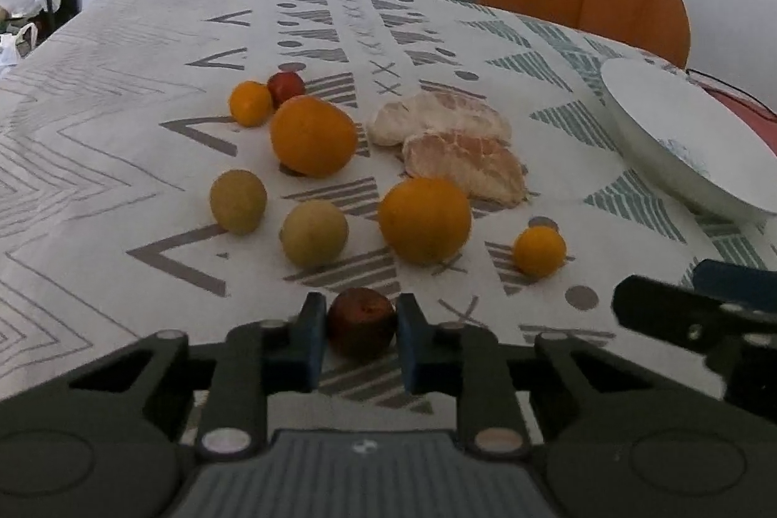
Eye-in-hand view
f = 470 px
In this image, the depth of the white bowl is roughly 13 inches.
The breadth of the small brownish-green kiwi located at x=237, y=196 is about 1 inch.
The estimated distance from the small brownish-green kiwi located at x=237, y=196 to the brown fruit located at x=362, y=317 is 3 inches.
